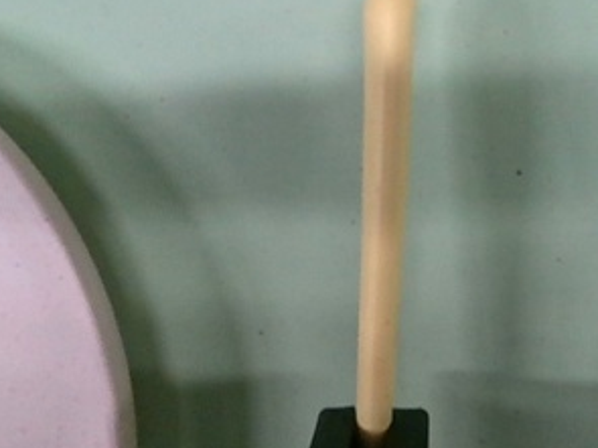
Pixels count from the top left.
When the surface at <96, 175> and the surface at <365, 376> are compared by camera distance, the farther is the surface at <96, 175>.
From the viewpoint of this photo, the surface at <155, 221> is 20.2 centimeters away.
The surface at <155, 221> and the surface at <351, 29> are 7.0 centimeters apart.
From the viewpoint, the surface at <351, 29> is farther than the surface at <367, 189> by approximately 3.5 centimeters.
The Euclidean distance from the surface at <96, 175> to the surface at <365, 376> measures 9.5 centimeters.
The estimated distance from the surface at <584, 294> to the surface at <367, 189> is 5.8 centimeters.
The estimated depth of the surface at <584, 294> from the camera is 16.0 centimeters.
